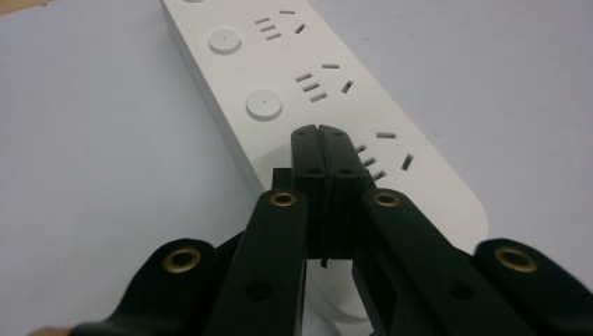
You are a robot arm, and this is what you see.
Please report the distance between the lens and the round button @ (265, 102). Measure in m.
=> 0.123
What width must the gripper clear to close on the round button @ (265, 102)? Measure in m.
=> 0.014
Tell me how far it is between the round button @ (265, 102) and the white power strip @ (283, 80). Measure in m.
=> 0.016
